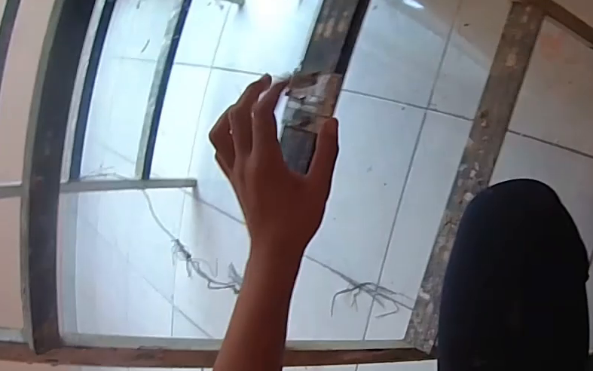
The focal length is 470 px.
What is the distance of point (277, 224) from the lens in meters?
0.415

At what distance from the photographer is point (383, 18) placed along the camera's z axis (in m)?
0.967

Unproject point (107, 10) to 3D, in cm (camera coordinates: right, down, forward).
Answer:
(-45.2, -39.7, 94.4)

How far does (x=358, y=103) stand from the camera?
1002 millimetres

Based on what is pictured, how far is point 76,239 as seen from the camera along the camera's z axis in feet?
7.638

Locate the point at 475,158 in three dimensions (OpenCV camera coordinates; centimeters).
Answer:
(23.0, -3.8, 57.6)

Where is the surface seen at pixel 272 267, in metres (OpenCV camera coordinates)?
(-0.023, 0.073, 0.423)

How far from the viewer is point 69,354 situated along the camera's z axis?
421 millimetres

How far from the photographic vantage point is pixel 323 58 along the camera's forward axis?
0.442 metres

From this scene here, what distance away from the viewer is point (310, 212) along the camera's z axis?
0.420 meters

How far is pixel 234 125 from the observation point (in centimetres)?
42.8

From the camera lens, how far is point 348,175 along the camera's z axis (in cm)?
101.6
